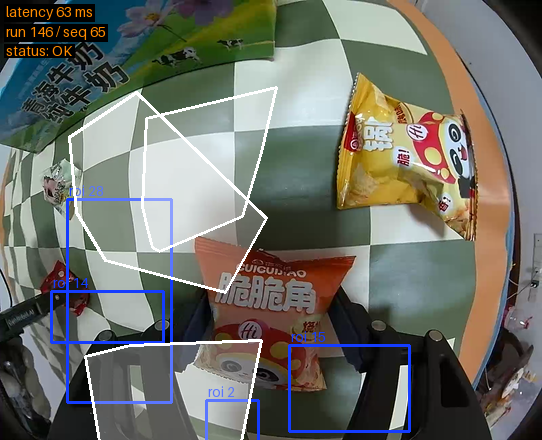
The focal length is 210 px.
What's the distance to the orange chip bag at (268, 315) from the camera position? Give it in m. 0.089m
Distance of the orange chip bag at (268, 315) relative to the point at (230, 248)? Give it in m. 0.039m
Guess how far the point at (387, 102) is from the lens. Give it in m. 0.086m
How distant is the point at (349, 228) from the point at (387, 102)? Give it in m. 0.078m
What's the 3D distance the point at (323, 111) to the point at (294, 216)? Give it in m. 0.066m
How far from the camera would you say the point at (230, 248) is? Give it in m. 0.105m
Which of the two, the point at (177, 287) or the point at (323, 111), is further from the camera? The point at (177, 287)
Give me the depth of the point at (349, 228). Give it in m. 0.114m
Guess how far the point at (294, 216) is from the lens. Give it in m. 0.117m
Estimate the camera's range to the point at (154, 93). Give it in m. 0.121m
